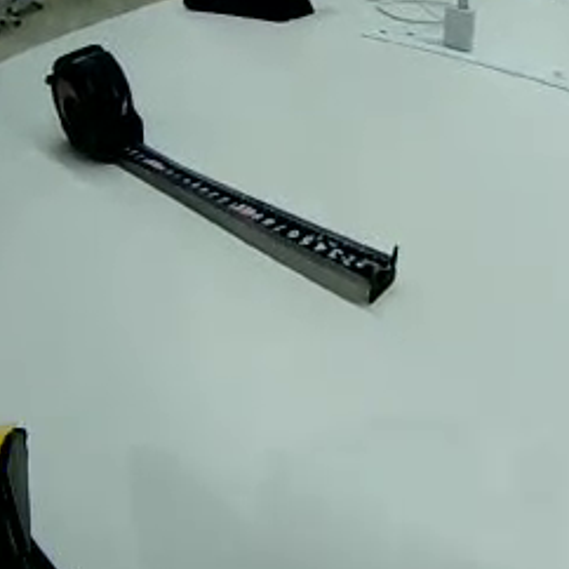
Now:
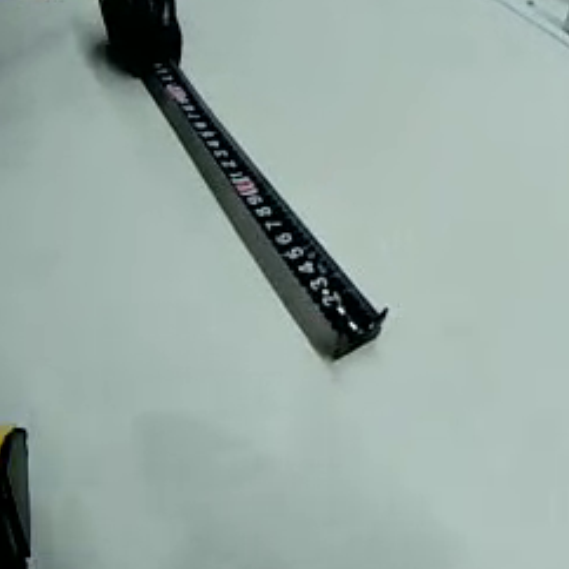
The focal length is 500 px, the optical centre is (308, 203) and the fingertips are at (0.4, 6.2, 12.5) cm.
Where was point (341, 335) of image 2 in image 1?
[371, 283]
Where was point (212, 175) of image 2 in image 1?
[209, 211]
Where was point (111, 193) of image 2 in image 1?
[126, 247]
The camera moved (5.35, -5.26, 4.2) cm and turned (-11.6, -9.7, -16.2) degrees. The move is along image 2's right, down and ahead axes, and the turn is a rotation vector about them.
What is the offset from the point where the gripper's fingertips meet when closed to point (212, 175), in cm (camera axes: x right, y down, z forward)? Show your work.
Same point in image 1: (209, 211)
Lens distortion: small
Without the rotation = (209, 211) rotated by (11.6, 9.7, 16.2) degrees = (309, 94)
Disparity in x = 309 − 212 = 97 px
Pixels from centre = 309 − 308 = 1 px
Depth = (focal length × move right − pixels from centre × move ahead) ÷ disparity = (500 × 5.35 − 1 × 4.2) ÷ 97 = (2675 − 4.2) ÷ 97 = 2670.8 ÷ 97 = 27.5 cm
Right of the camera = (x − centre x) × depth ÷ focal length = (212 − 308) × 27.5 ÷ 500 = -5.3 cm
Down from the camera = (y − centre y) × depth ÷ focal length = (175 − 203) × 27.5 ÷ 500 = -1.5 cm
From the fingertips = (right, down, depth) − fingertips = (-5.3, -1.5, 27.5) − (0.4, 6.2, 12.5) = (-5.7, -7.7, 15.0) cm
Would closing now pinch that exact spot? no
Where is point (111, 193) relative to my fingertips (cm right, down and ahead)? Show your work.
Same point in image 1: (126, 247)
Lens distortion: small
Without the rotation = (126, 247) rotated by (11.6, 9.7, 16.2) degrees = (224, 108)
Disparity in x = 224 − 111 = 113 px
Pixels from centre = 224 − 308 = -84 px
Depth = (focal length × move right − pixels from centre × move ahead) ÷ disparity = (500 × 5.35 − (-84) × 4.2) ÷ 113 = (2675 − (-352.8)) ÷ 113 = 3027.8 ÷ 113 = 26.8 cm
Right of the camera ≈ -11.2 cm
Down from the camera ≈ -0.5 cm
From the fingertips = (right, down, depth) − fingertips = (-11.2, -0.5, 26.8) − (0.4, 6.2, 12.5) = (-11.6, -6.7, 14.3) cm
Would closing now pinch that exact spot? no
